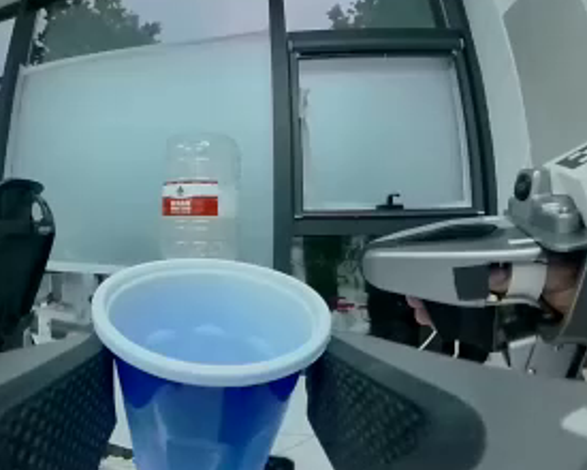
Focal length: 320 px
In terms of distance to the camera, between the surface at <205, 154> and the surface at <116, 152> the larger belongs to the surface at <116, 152>.
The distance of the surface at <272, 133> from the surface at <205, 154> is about 0.6 m.
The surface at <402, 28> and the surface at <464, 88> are 0.4 m apart.
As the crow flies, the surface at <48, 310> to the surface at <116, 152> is 0.9 m.
